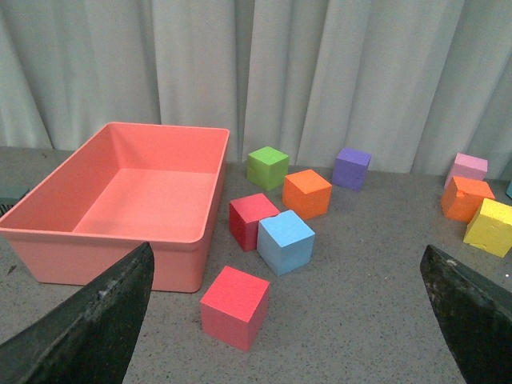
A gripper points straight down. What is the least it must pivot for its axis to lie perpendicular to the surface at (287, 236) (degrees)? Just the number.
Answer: 3
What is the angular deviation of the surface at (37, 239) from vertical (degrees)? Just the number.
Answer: 6
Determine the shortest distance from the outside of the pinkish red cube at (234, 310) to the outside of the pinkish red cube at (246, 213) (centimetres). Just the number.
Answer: 9.1
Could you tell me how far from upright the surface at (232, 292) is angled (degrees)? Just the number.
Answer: 89
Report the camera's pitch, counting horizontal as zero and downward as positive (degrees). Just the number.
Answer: 32
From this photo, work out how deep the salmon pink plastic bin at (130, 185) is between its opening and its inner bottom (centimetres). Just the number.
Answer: 9.8
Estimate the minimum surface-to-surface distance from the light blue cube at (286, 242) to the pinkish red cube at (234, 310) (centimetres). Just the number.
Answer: 6.3
